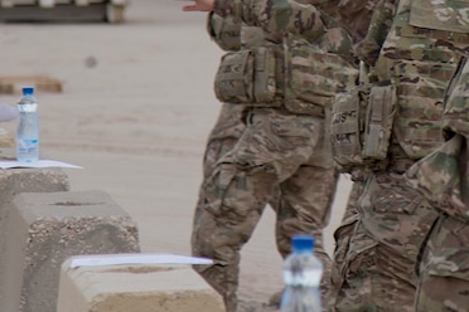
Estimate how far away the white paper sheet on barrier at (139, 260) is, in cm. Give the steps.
Edge pixels: (66, 263), (211, 259)
Actual span ≈ 33.4 cm
Span in the image = √((211 − 66)² + (263 − 259)²) = 145 px
Focal length ≈ 3080 px
Distance = focal length × actual span ÷ span in the image = 3080 × 33.4 ÷ 145 = 709.5 cm
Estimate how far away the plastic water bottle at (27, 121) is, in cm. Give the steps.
Edge pixels: (27, 86), (27, 165)
Actual span ≈ 26.6 cm
Span in the image = 165 − 86 = 79 px
Distance = focal length × actual span ÷ span in the image = 3080 × 26.6 ÷ 79 = 1037.1 cm
